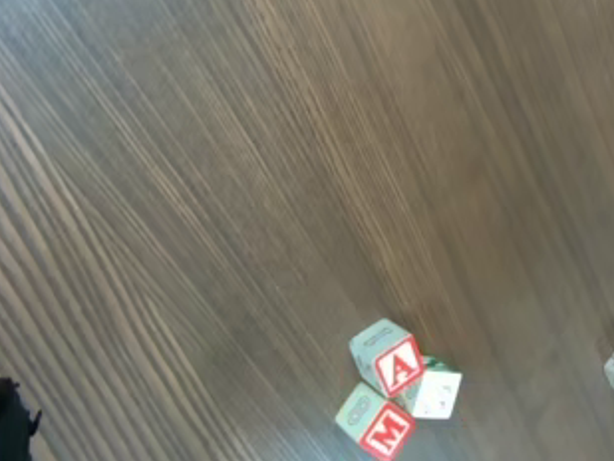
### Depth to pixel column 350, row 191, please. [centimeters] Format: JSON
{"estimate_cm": 37.5}

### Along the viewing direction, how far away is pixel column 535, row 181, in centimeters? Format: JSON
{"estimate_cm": 43.5}

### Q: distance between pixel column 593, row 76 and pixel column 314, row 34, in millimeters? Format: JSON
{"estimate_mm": 219}

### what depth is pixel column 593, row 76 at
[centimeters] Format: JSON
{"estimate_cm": 43.9}

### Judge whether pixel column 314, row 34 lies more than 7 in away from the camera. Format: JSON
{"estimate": true}

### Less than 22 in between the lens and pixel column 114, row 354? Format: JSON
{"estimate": true}

